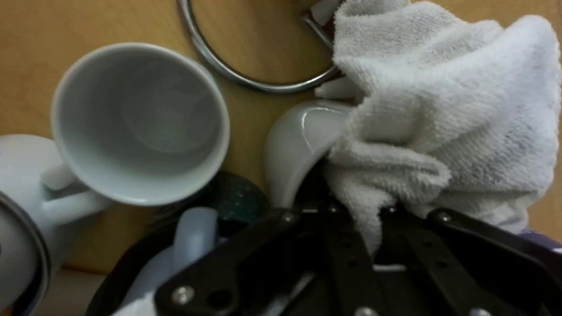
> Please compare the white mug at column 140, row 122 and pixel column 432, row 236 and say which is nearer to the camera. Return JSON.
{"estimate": "pixel column 432, row 236"}
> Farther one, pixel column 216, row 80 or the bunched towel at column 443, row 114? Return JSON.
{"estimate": "pixel column 216, row 80"}
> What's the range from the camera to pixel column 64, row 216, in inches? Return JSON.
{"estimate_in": 6.5}
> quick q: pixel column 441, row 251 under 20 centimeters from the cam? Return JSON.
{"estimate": true}
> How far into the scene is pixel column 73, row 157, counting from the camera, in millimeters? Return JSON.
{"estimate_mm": 146}
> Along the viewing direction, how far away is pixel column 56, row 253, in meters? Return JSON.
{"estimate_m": 0.165}
